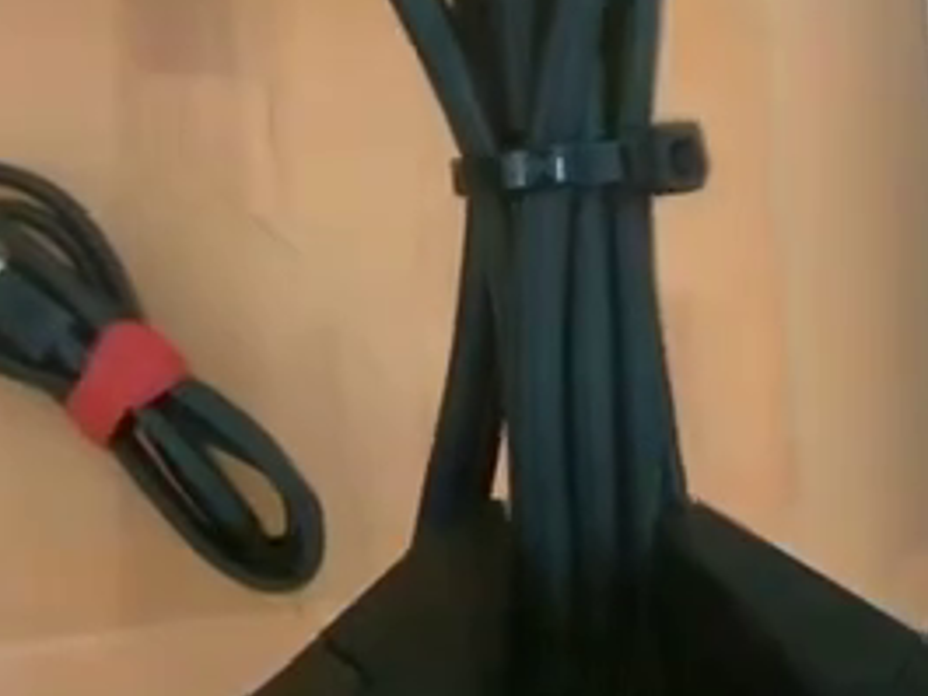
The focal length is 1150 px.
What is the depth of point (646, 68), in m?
0.10
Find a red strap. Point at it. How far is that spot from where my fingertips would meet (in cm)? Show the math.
Where the fingertips would meet: pixel (590, 543), depth ≈ 10.9 cm
Red strap: pixel (134, 368), depth ≈ 25.9 cm
Ahead = object depth - fingertip depth = 25.9 - 10.9 = 15.0 cm
Right of the fingertips ≈ -8.9 cm
Down from the fingertips ≈ -1.4 cm
Total distance = √(ahead² + right² + down²) = √(15.0² + (-8.9)² + (-1.4)²) = 17.5 cm
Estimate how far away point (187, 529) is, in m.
0.27
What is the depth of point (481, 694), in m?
0.08
